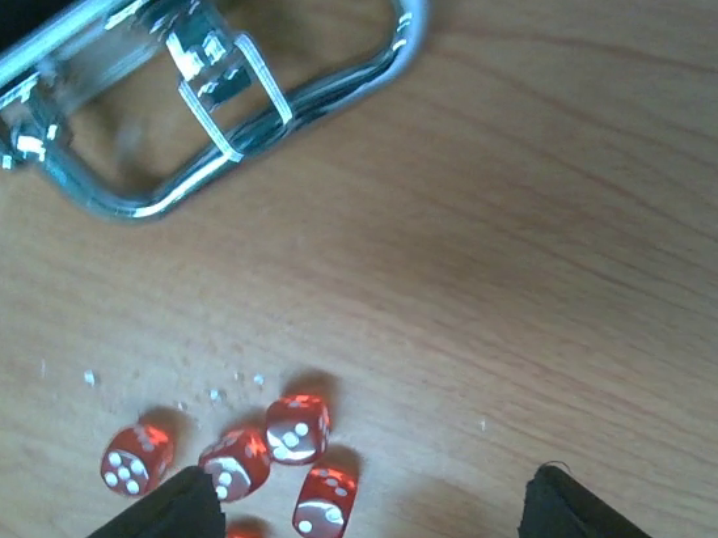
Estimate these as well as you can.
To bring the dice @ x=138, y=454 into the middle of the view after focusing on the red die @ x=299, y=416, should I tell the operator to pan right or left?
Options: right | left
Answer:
left
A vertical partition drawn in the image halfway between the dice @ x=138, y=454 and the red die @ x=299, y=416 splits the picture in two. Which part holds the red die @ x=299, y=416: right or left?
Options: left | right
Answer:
right
